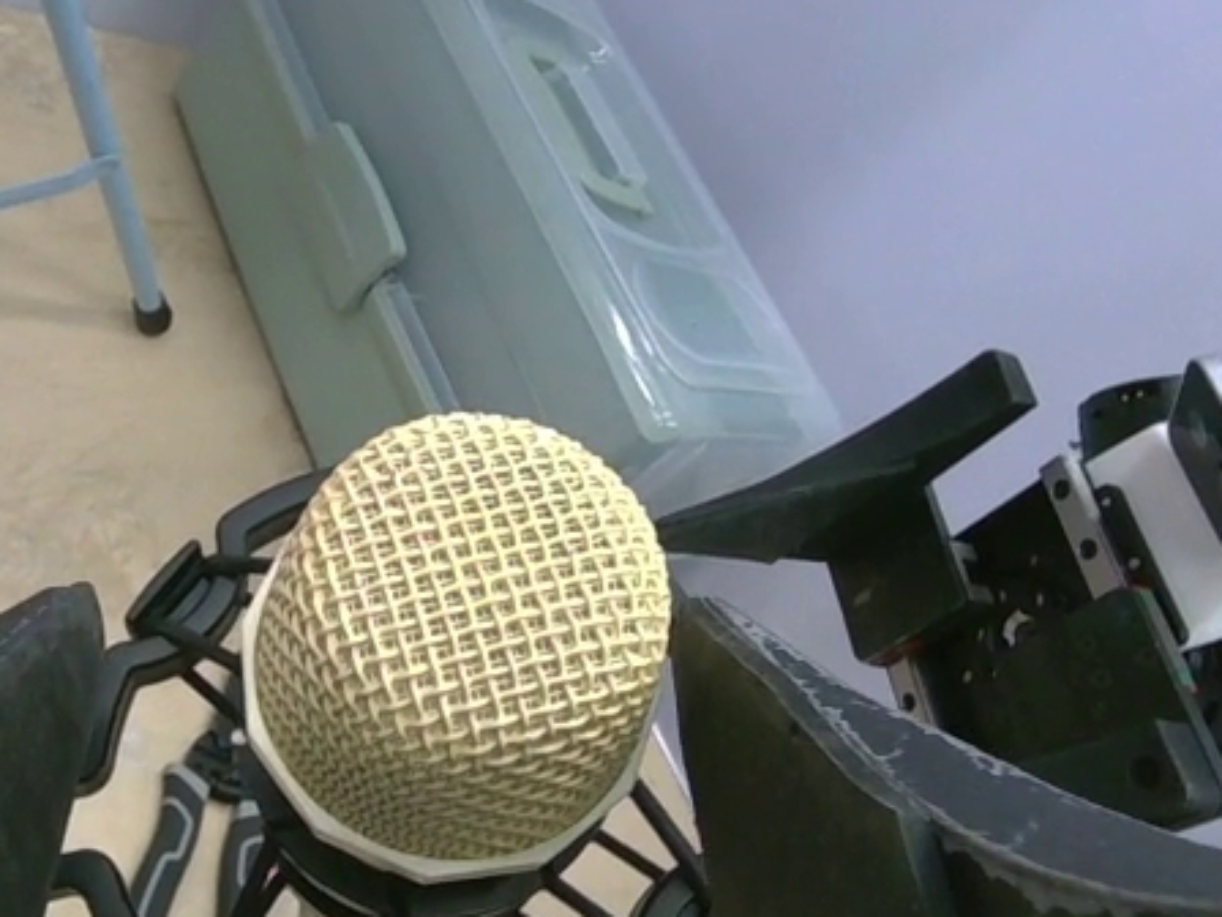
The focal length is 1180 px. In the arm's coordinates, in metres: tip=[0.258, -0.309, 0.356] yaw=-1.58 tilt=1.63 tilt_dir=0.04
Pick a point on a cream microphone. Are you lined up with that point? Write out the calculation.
Cream microphone: pixel (456, 620)
Going straight down, the gripper lands at: (385, 617)
Offset right in the picture ≈ -0.007 m (as if seen from straight overhead; perspective puts the point's pixel right of the landing spot)
Offset up in the picture ≈ -0.017 m
Picture right, in the arm's axes = (cos(yaw), sin(yaw)) = (cos(-1.58), sin(-1.58)) = (-0.009, -1.000)
Picture up, in the arm's axes = (-sin(yaw), cos(yaw)) = (1.000, -0.009)
Move = offset right × picture right + offset up × picture up = -0.007 × (-0.009, -1.000) + (-0.017) × (1.000, -0.009) = (-0.017, 0.007) m
New position = tip + move = (0.258, -0.309) + (-0.017, 0.007) = (0.241, -0.302) m
Distance to move = √((-0.017)² + 0.007²) = 0.018 m
Lined up (within 0.02 m)? 0.018 < 0.02, so yes
